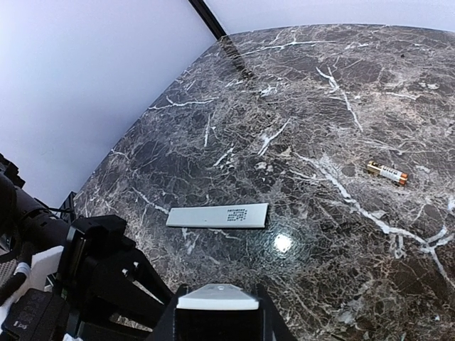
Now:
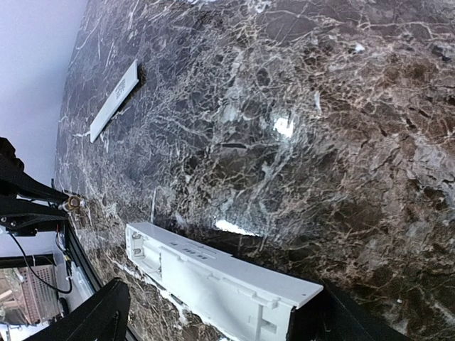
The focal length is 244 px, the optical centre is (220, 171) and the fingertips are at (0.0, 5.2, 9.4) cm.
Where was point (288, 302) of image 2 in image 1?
out of view
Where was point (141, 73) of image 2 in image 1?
[267, 220]
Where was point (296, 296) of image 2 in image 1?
out of view
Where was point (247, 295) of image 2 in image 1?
out of view
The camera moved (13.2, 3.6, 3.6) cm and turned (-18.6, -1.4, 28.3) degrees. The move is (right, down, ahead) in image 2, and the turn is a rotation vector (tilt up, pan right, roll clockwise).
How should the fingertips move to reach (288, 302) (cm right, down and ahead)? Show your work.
Match in image 1: out of view, so can't triangulate
Estimated depth ≈ 7.5 cm
Right of the camera ≈ 2.4 cm
Down from the camera ≈ 4.6 cm
Offset = (right, down, depth) - fingertips = (2.4, 4.6, 7.5) - (0.0, 5.2, 9.4) = (2.4, -0.6, -1.9) cm
Would the fingertips close on that exact spot? maybe
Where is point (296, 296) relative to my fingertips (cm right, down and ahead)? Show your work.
Match in image 1: out of view, so can't triangulate
Estimated depth ≈ 7.7 cm
Right of the camera ≈ 2.7 cm
Down from the camera ≈ 4.5 cm
Offset = (right, down, depth) - fingertips = (2.7, 4.5, 7.7) - (0.0, 5.2, 9.4) = (2.7, -0.7, -1.7) cm
Would the fingertips close on that exact spot? maybe
